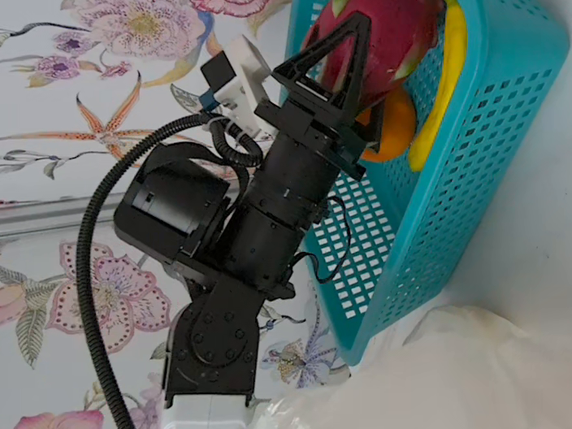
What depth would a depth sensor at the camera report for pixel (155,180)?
around 410 mm

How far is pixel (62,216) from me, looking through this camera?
around 869 mm

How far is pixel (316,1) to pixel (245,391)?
around 315 mm

